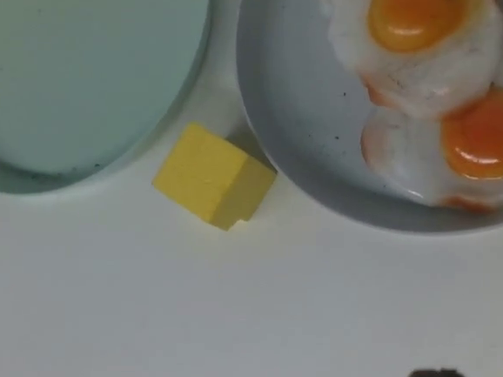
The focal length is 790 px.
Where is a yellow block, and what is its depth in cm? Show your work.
Position in the image: (212, 178)
Endpoints: (170, 153), (256, 206)
Apparent size = √((256 - 170)² + (206 - 153)²) = 101 px
Physical size ≈ 4.6 cm
Depth = focal length × physical size / apparent size = 790 × 4.6 / 101 = 36.0 cm
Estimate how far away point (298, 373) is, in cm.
34.5
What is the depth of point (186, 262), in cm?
37.5
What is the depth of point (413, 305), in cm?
32.9
